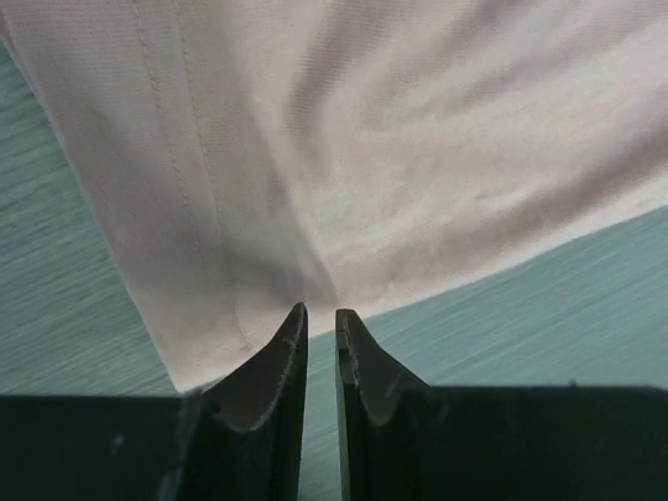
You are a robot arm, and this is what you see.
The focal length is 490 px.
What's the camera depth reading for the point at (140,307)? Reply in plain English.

Maybe 0.140 m.

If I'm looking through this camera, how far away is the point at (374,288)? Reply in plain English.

Roughly 0.168 m from the viewpoint.

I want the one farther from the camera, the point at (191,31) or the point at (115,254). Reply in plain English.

The point at (115,254) is the farther one.

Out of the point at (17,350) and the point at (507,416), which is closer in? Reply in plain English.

I'd say the point at (507,416).

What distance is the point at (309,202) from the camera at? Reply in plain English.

0.138 m from the camera.

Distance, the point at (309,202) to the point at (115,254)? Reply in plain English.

Around 0.053 m, point to point.

